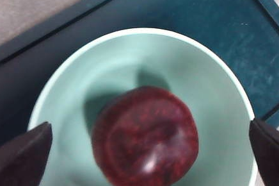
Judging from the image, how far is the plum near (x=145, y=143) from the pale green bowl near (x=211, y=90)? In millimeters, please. Approx. 55 millimeters
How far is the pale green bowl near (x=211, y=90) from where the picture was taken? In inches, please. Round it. Approx. 7 inches
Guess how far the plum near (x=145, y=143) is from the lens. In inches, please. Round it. Approx. 6 inches
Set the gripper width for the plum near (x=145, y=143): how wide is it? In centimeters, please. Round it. Approx. 6 centimeters
